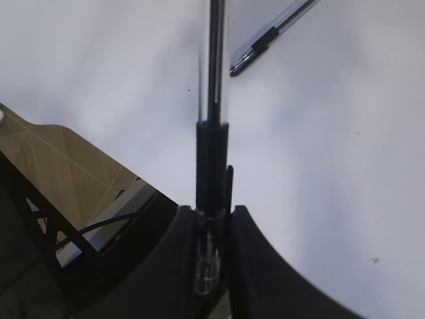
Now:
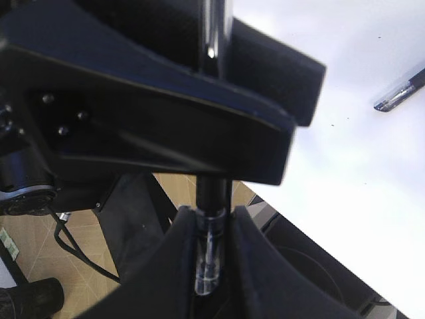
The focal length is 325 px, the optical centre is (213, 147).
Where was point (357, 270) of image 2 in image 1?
hidden
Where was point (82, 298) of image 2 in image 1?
out of view
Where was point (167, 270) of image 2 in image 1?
on the gripper
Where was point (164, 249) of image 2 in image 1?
on the gripper
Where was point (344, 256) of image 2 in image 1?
hidden
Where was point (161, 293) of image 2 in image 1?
on the gripper
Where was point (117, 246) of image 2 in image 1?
out of view
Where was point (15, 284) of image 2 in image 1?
out of view
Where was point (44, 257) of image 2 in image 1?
out of view
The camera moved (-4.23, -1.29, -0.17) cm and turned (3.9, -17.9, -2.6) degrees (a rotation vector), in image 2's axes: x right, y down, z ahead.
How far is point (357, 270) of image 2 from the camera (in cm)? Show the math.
Match in image 1: hidden, so can't triangulate
Depth by eye ≈ 34.0 cm
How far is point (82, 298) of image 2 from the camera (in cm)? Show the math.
Match in image 1: out of view, so can't triangulate
Depth by eye ≈ 184.7 cm
